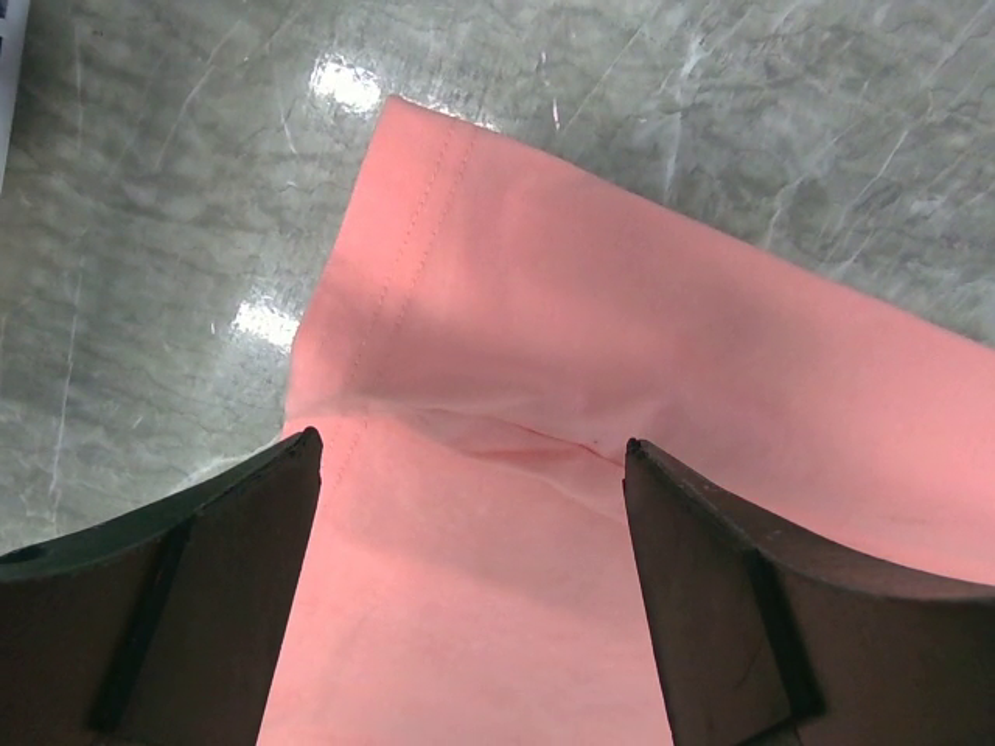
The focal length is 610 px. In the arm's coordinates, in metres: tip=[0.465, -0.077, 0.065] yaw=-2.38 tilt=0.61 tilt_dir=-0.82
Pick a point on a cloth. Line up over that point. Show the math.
Cloth: pixel (513, 317)
Where the gripper would land: (477, 392)
Error right in the image ≈ 0.011 m
Error up in the image ≈ 0.025 m
Image right, in the arm's axes = (cos(yaw), sin(yaw)) = (cos(-2.38), sin(-2.38)) = (-0.724, -0.690)
Image up, in the arm's axes = (-sin(yaw), cos(yaw)) = (0.690, -0.724)
Move = error right × image right + error up × image up = 0.011 × (-0.724, -0.690) + 0.025 × (0.690, -0.724) = (0.009, -0.026) m
Goal = tip + move = (0.465, -0.077) + (0.009, -0.026) = (0.474, -0.103) m
Distance to move = √(0.009² + (-0.026)²) = 0.028 m
Lined up to begin with (within 0.02 m)? 0.028 ≥ 0.02, so no
